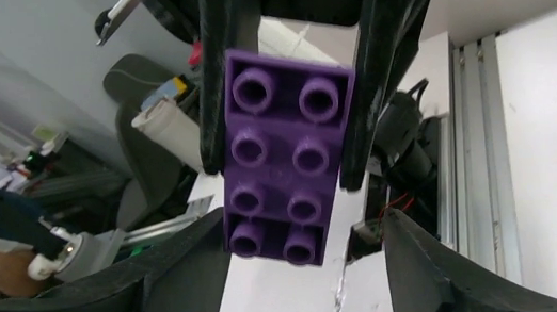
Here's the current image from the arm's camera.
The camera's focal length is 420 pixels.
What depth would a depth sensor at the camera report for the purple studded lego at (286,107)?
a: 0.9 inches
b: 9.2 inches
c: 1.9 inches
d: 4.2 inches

d

